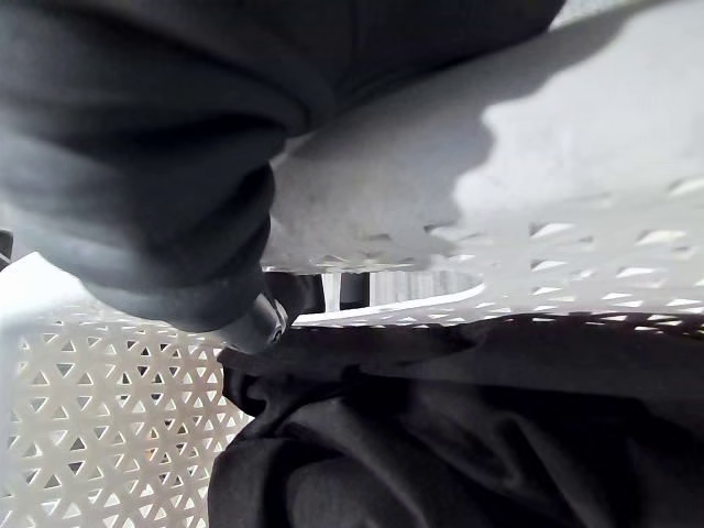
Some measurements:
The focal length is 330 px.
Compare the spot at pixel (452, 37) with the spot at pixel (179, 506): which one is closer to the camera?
The spot at pixel (452, 37)
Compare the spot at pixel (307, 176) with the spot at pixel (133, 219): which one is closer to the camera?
The spot at pixel (133, 219)
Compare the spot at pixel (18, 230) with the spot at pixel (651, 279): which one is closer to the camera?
The spot at pixel (18, 230)
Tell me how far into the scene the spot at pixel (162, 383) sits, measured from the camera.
21.4 centimetres
